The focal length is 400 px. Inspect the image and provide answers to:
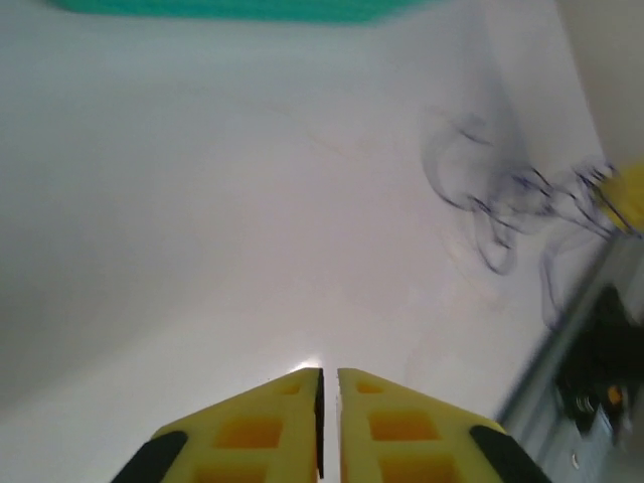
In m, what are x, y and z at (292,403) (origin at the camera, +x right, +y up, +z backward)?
(-0.006, -0.030, -0.074)

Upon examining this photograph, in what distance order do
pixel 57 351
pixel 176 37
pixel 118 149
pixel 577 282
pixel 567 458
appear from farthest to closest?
1. pixel 577 282
2. pixel 567 458
3. pixel 176 37
4. pixel 118 149
5. pixel 57 351

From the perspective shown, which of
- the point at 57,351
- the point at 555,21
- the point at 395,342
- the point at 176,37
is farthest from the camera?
the point at 555,21

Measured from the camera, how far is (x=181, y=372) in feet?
0.521

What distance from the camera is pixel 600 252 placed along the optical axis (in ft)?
1.603

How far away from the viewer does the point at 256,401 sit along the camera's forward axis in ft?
0.242

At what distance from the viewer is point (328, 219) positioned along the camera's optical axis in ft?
0.722

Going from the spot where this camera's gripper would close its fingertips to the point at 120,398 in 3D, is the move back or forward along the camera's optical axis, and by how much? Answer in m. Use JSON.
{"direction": "forward", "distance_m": 0.050}

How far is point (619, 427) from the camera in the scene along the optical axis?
43.1 centimetres

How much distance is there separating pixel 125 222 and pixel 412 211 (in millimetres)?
178

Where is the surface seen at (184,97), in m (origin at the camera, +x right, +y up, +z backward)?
(-0.062, 0.065, -0.178)

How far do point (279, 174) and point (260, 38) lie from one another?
7.4 centimetres

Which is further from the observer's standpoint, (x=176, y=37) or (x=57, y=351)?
(x=176, y=37)

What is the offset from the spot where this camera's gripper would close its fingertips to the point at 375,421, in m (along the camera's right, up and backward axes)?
(0.008, 0.003, 0.023)

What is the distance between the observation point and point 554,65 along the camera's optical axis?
19.27 inches

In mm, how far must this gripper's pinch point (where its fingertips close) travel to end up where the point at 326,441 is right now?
123

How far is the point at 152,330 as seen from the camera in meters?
0.154

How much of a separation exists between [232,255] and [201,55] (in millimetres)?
96

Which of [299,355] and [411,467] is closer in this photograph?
[411,467]

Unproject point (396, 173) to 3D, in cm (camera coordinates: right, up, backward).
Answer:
(4.9, 4.5, -26.3)

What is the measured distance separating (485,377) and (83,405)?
0.260 metres

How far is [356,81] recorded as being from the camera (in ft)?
0.829

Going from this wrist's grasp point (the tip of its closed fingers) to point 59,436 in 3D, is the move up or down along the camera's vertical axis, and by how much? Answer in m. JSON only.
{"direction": "down", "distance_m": 0.031}

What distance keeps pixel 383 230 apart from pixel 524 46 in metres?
0.342

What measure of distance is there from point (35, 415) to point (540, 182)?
0.442 meters

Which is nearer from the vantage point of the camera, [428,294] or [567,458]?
[428,294]

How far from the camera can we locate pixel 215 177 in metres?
0.181
